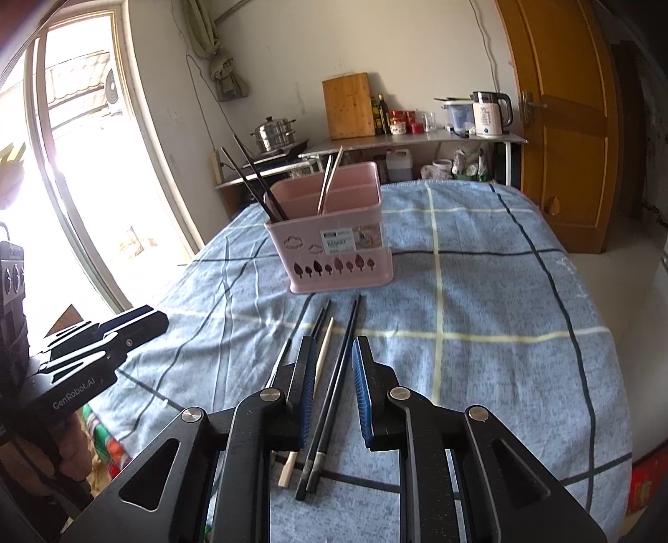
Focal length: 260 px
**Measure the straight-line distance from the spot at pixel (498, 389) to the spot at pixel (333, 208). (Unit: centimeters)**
28.2 cm.

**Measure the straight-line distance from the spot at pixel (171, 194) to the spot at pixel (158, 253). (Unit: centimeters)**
210.7 cm.

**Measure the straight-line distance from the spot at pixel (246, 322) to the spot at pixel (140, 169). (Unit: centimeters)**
158.1 cm.

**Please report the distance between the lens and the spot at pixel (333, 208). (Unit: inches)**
12.8 in.

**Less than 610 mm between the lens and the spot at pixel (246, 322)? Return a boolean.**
True

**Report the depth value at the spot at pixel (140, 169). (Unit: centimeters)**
118.0 cm.

